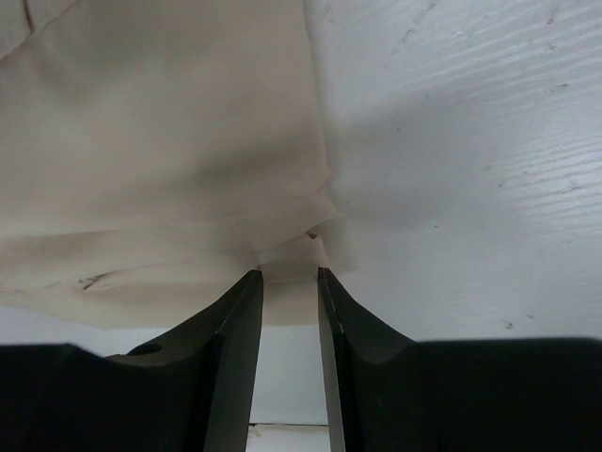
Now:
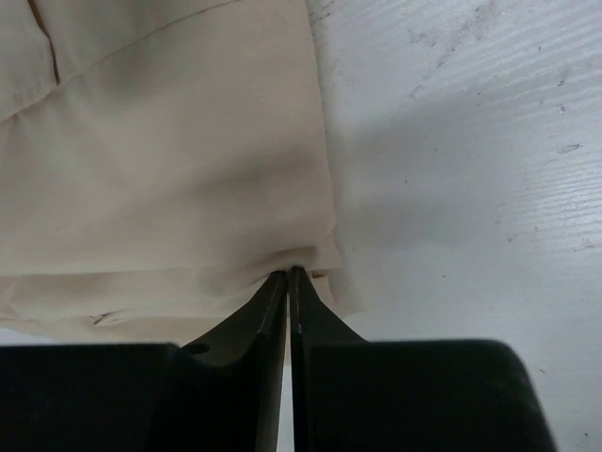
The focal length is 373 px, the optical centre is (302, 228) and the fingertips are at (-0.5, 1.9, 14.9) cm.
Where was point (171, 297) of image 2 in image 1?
[165, 257]
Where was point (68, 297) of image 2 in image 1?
[55, 261]
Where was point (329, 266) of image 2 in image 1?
[325, 221]
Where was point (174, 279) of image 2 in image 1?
[168, 239]
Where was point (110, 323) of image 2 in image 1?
[101, 288]
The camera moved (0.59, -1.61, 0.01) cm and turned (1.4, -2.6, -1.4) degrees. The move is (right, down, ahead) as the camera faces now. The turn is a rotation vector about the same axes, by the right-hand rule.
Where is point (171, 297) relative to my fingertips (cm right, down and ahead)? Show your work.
Same point in image 1: (165, 257)
Lens distortion: small
Without the rotation = (165, 257) rotated by (-1.4, 2.6, 1.4) degrees = (183, 263)
Shift in y = 263 − 297 = -34 px
Pixels from centre = 263 − 228 = 35 px
Depth = (focal length × move down − pixels from centre × move ahead) / shift = (373 × (-1.61) − 35 × 0.01) / (-34) = (-600.53 − 0.35) / (-34) = -600.88 / (-34) = 17.7 cm
Right of the camera = (x − centre x) × depth / focal length = (171 − 302) × 17.7 / 373 = -6.2 cm
Down from the camera = (y − centre y) × depth / focal length = (297 − 228) × 17.7 / 373 = 3.3 cm
From the fingertips = (right, down, depth) − fingertips = (-6.2, 3.3, 17.7) − (-0.5, 1.9, 14.9) = (-5.7, 1.4, 2.8) cm
Between the fingers? no
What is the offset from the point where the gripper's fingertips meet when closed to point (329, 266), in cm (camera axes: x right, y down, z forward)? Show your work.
Same point in image 1: (325, 221)
Lens distortion: small
Without the rotation = (325, 221) rotated by (-1.4, 2.6, 1.4) degrees = (342, 231)
Shift in y = 231 − 266 = -35 px
Pixels from centre = 231 − 228 = 3 px
Depth = (focal length × move down − pixels from centre × move ahead) / shift = (373 × (-1.61) − 3 × 0.01) / (-35) = (-600.53 − 0.03) / (-35) = -600.56 / (-35) = 17.2 cm
Right of the camera = (x − centre x) × depth / focal length = (329 − 302) × 17.2 / 373 = 1.2 cm
Down from the camera = (y − centre y) × depth / focal length = (266 − 228) × 17.2 / 373 = 1.8 cm
From the fingertips = (right, down, depth) − fingertips = (1.2, 1.8, 17.2) − (-0.5, 1.9, 14.9) = (1.7, -0.1, 2.3) cm
Between the fingers? no
